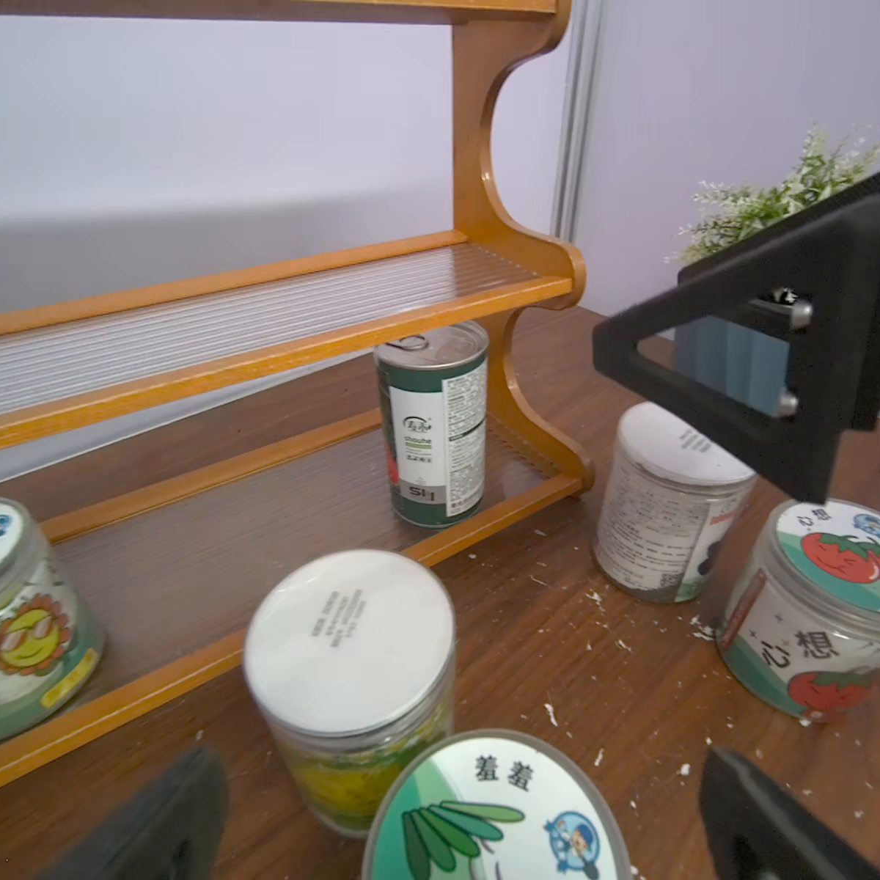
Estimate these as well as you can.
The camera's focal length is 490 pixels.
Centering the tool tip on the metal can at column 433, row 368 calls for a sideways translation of 0.013 metres left.
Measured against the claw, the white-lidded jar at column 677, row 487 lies right.
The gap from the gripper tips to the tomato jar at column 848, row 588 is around 0.232 metres.
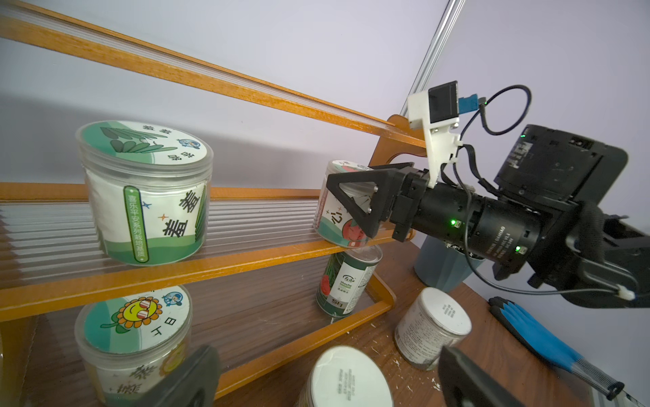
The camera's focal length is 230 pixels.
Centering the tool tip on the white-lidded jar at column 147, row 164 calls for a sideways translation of 0.117 metres left.
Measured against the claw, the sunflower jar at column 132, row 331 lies left.
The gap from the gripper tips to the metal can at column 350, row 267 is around 0.242 metres.
